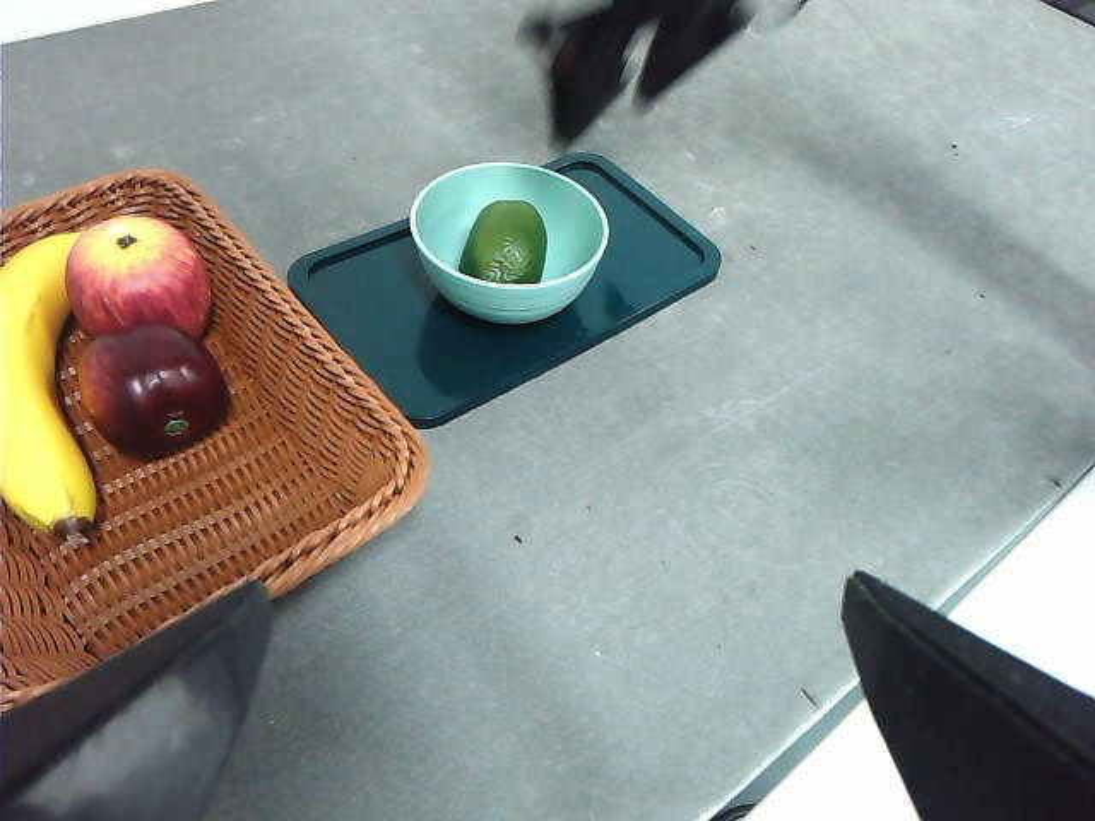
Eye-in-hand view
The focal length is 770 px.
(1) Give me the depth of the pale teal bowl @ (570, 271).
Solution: 49.4 cm.
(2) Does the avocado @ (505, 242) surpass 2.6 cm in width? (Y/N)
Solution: Y.
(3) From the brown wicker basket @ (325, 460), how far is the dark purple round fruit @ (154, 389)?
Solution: 8.6 cm.
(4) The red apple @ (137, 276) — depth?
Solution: 39.3 cm.
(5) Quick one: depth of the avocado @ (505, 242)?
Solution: 47.5 cm.
